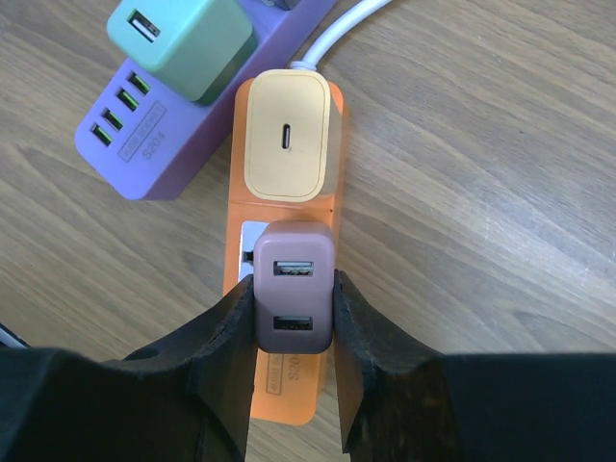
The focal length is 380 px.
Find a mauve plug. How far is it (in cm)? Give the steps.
Pixel: (294, 298)
Endpoints: (253, 287), (332, 287)
Size in the image = 332 - 253 = 79 px
True size ≈ 2.6 cm
Distance from the camera = focal length · true size / size in the image = 380 · 2.6 / 79 = 12.5 cm
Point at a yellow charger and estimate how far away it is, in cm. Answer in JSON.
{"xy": [285, 135], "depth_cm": 11.6}
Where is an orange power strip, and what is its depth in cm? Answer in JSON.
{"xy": [285, 390], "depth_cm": 16.1}
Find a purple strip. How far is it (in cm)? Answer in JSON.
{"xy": [143, 145], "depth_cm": 17.3}
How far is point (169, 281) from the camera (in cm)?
21.0
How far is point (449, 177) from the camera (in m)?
0.177
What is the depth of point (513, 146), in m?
0.170
